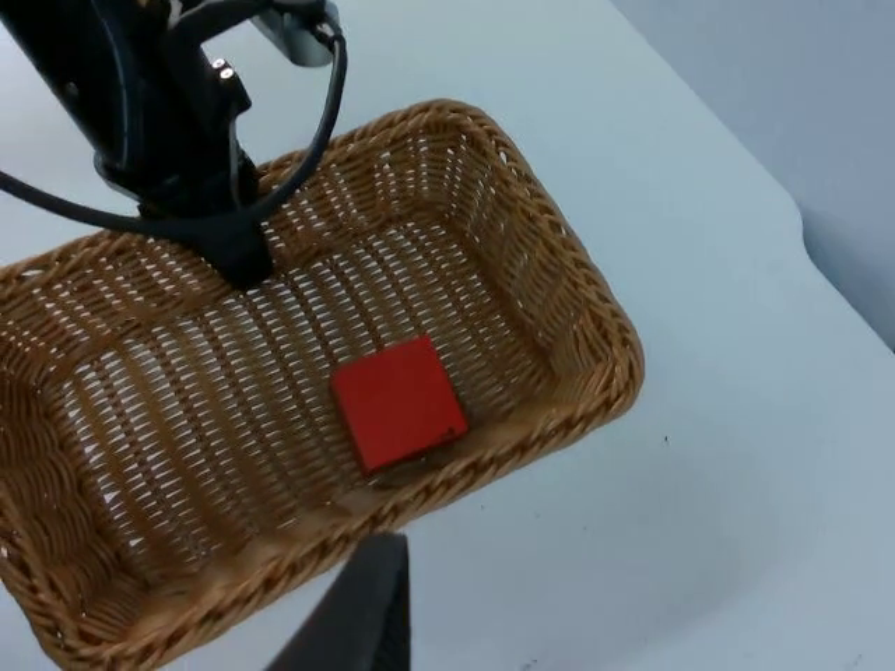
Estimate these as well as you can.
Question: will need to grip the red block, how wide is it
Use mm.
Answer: Approx. 65 millimetres

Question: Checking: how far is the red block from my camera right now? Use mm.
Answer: Approx. 506 millimetres

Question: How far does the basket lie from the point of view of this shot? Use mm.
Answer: Approx. 522 millimetres

